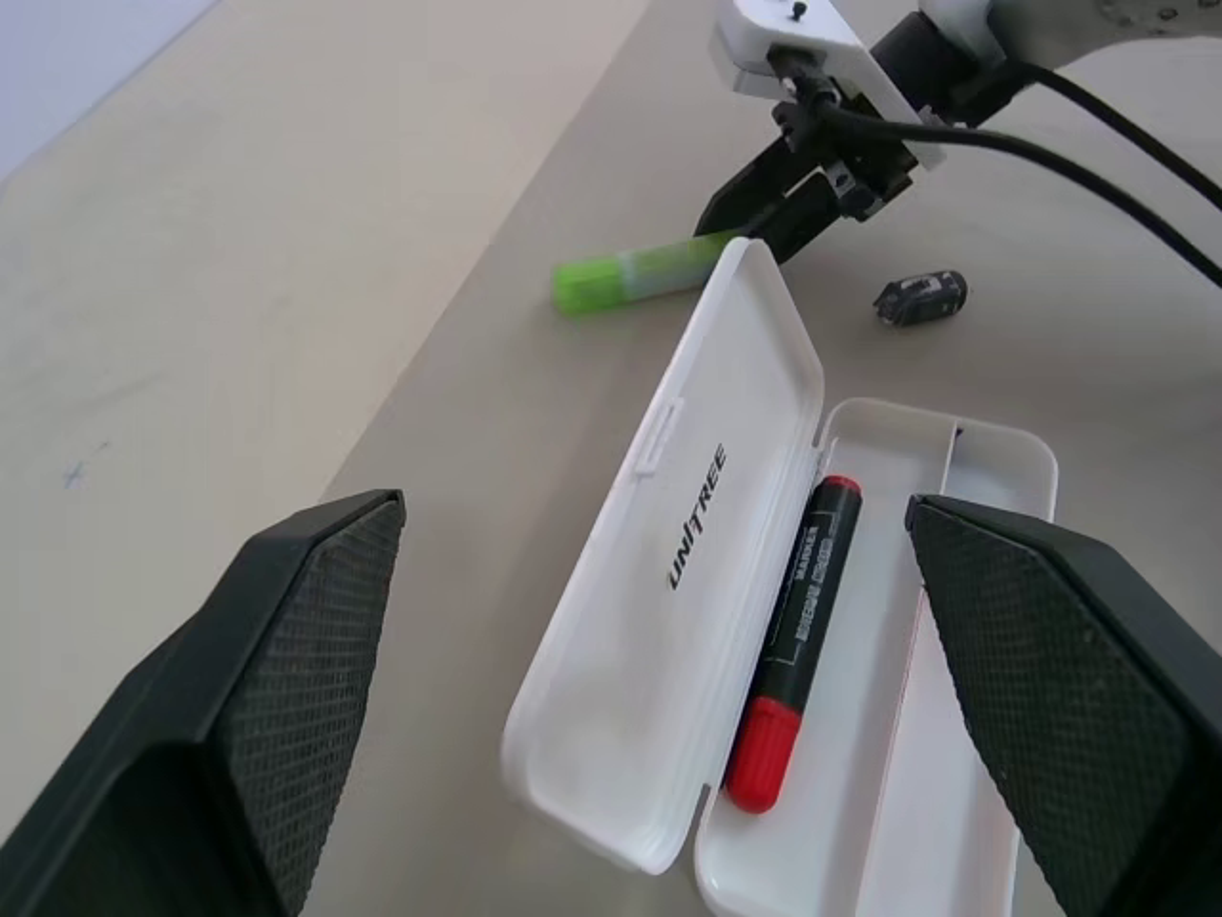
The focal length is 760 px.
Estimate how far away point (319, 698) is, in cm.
7.1
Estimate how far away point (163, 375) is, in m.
0.403
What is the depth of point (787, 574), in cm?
26.3
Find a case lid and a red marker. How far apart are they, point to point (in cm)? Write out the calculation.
Case lid: at (621, 725), depth ≈ 19.6 cm
Red marker: at (778, 696), depth ≈ 23.9 cm
Offset across the image ≈ 5.1 cm
Depth offset = 23.9 - 19.6 = 4.3 cm
Total distance = √(offset across the image² + depth offset²) = √(5.1² + 4.3²) = 6.7 cm
